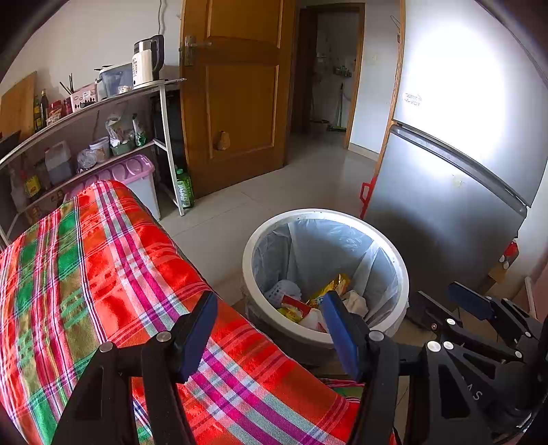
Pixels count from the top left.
Question: For this image, determine the depth of the spot at (293, 370). [centimeters]
Answer: 14.1 cm

Question: What's the camera depth reading for the spot at (392, 377) (centimeters)?
Answer: 4.9 cm

Question: The spot at (218, 348) is how far from the camera (centimeters)?
Answer: 14.5 cm

Question: Determine the distance from the spot at (387, 315) to the spot at (293, 370). [centimeters]
Answer: 15.7 cm

Question: Along the viewing direction, how far away is the spot at (139, 193) (centimeters)?
Answer: 87.3 cm

